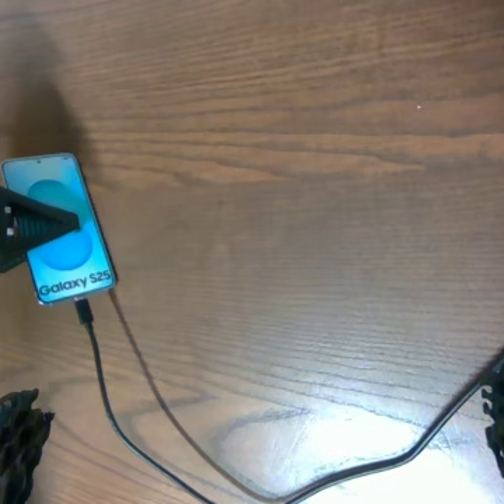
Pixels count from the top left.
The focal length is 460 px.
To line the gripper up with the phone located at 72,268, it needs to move 161 mm left.
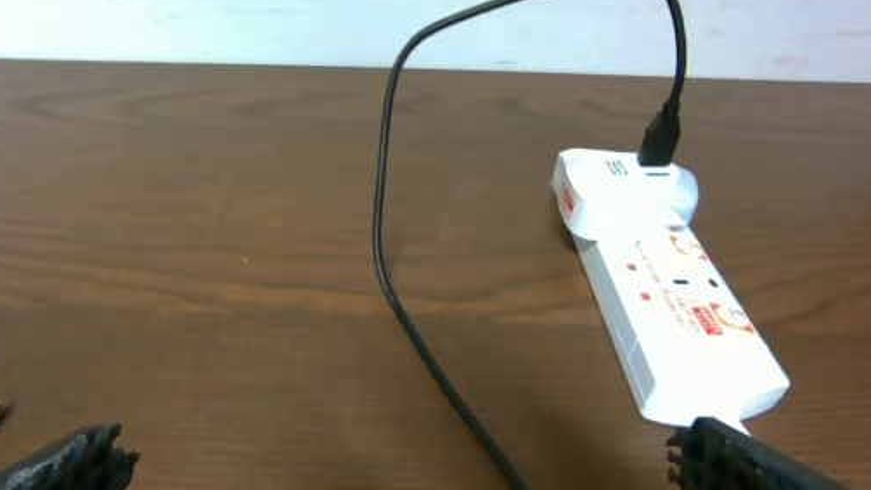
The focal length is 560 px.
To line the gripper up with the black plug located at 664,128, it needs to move 145 mm right.
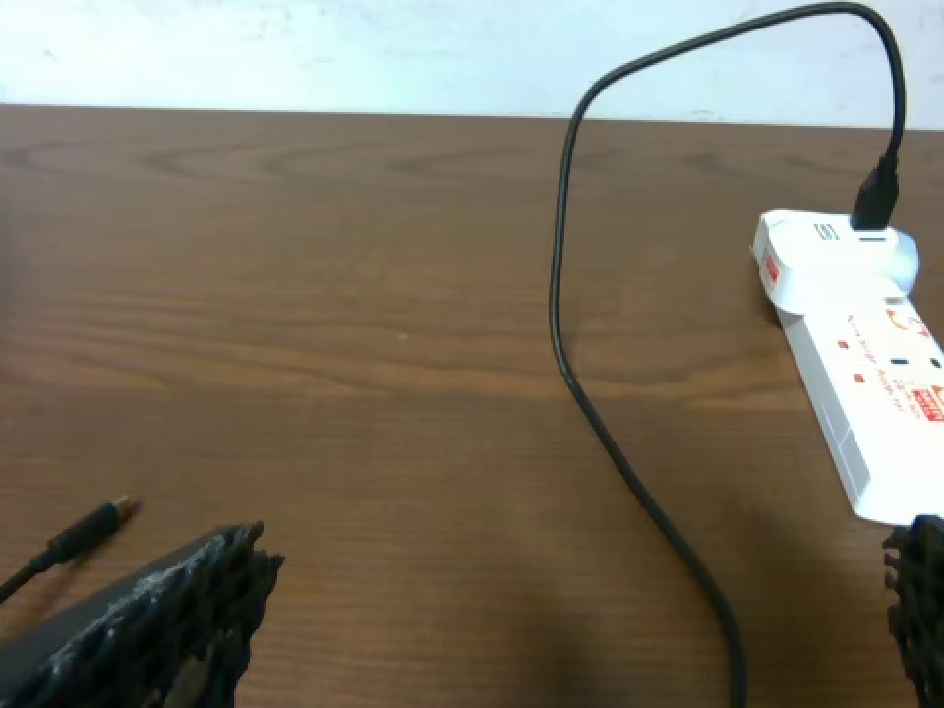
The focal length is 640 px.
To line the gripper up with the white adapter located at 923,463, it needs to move 131 mm right.
